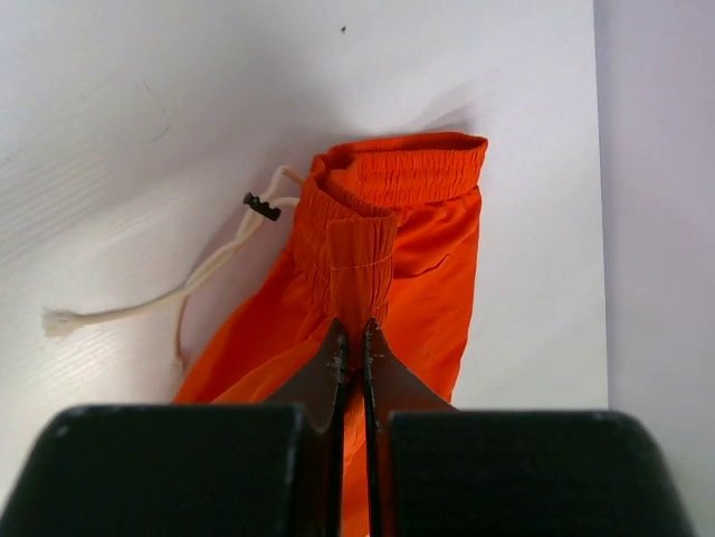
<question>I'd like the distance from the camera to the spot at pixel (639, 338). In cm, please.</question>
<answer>60.2 centimetres</answer>
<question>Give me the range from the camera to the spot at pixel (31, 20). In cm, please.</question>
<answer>23.7 centimetres</answer>
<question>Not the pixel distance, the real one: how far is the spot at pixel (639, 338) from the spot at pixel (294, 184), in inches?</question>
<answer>21.2 inches</answer>
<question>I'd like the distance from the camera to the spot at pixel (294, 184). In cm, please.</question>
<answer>33.6 centimetres</answer>
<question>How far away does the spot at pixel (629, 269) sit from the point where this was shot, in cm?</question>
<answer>54.7 centimetres</answer>
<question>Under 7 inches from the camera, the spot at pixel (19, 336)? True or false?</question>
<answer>false</answer>
